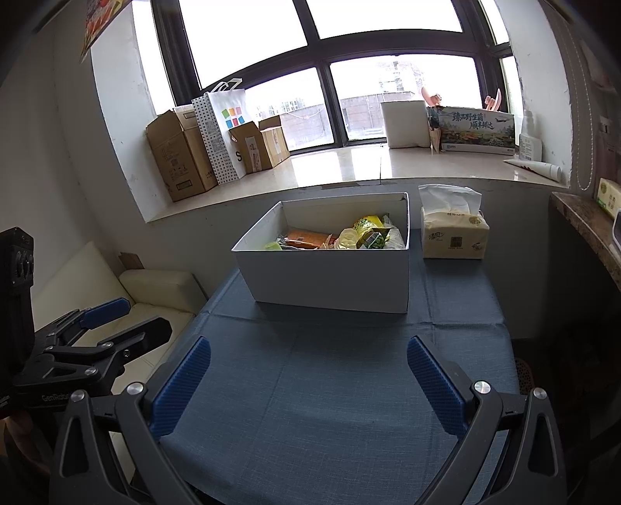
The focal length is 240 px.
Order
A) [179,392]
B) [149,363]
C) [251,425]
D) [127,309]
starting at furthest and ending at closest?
[149,363], [251,425], [127,309], [179,392]

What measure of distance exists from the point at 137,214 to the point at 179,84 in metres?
0.765

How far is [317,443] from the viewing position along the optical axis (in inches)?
8.95

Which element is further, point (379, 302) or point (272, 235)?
point (272, 235)

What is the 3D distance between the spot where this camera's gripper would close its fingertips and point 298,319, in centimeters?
27.9

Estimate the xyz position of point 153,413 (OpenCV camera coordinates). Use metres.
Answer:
(-0.052, 0.049, 0.058)

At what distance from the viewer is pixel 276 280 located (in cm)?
40.3

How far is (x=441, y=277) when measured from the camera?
0.388 meters

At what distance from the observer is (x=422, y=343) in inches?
3.79

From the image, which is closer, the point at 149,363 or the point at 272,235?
the point at 272,235

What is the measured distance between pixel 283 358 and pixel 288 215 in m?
0.339

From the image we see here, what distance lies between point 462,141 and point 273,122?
2.665 feet

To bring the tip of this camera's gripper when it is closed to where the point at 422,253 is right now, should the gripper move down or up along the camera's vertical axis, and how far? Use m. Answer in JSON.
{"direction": "up", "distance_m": 0.068}

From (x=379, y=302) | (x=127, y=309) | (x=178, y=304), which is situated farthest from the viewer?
(x=178, y=304)

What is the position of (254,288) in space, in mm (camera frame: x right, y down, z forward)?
(-98, 37, 444)

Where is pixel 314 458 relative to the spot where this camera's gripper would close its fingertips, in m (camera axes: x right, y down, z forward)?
(0.008, 0.182, 0.083)

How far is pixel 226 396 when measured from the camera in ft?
0.998

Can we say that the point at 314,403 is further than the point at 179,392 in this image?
Yes

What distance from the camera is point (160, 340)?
0.428ft

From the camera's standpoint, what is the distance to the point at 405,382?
263mm

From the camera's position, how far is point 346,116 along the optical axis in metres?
0.898

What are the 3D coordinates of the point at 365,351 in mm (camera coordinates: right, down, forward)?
(84, 118, 319)

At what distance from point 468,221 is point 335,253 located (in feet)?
0.912

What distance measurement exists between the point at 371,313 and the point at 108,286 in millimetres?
1340

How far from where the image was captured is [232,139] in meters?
0.834

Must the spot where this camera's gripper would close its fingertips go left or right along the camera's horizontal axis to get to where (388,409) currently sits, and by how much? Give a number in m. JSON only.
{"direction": "right", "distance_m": 0.099}

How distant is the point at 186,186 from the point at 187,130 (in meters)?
0.246
